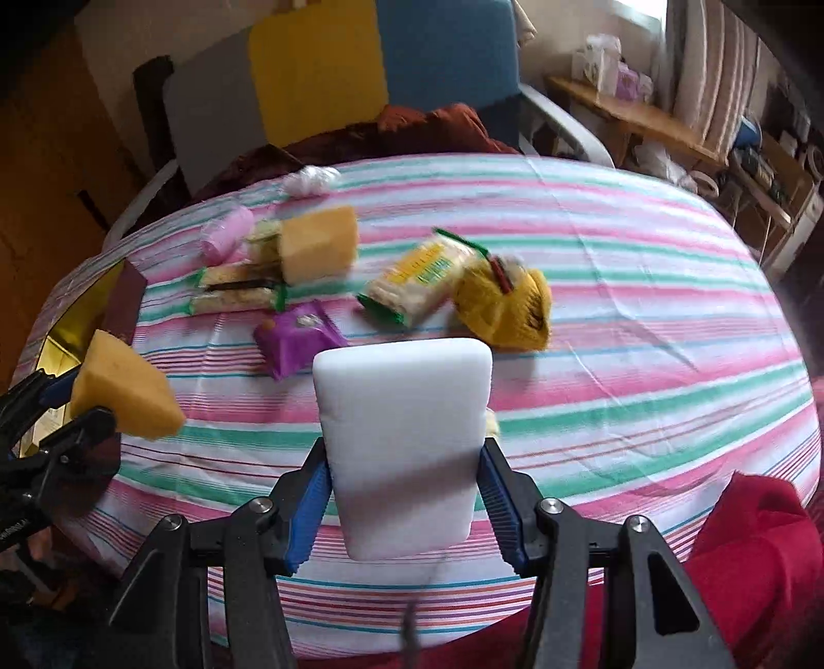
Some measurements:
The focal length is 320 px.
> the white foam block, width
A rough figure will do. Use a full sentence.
To grasp the white foam block, the gripper must open about 6 centimetres.
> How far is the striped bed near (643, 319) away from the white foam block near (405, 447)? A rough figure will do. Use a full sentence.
A string stretched from the striped bed to the white foam block would measure 26 centimetres.
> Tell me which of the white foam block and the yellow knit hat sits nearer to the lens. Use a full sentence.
The nearer to the camera, of the white foam block and the yellow knit hat, is the white foam block.
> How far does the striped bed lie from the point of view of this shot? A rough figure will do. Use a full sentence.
In this image, the depth of the striped bed is roughly 23 centimetres.
